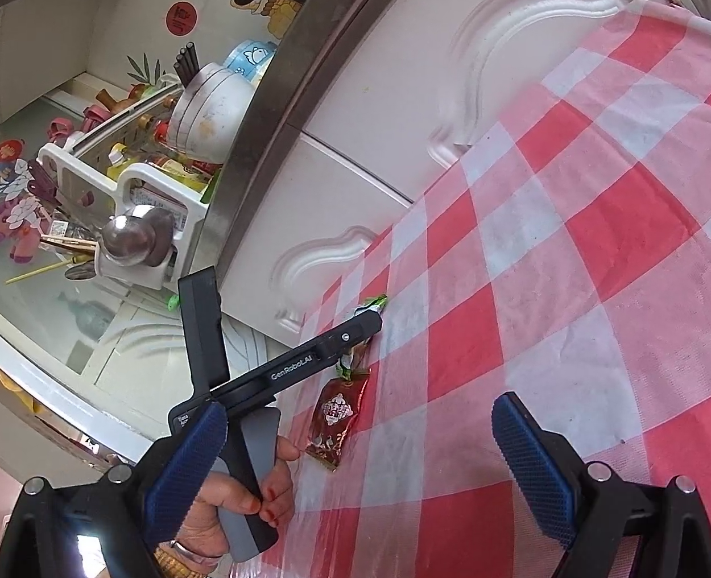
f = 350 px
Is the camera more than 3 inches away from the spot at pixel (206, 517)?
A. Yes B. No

A.

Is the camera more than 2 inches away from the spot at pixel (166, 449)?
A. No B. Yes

B.

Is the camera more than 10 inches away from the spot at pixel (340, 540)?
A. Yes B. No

B.

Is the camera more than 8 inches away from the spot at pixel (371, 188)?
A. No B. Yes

B.

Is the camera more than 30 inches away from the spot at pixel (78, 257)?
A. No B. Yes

A.

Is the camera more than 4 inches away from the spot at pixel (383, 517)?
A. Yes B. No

A.

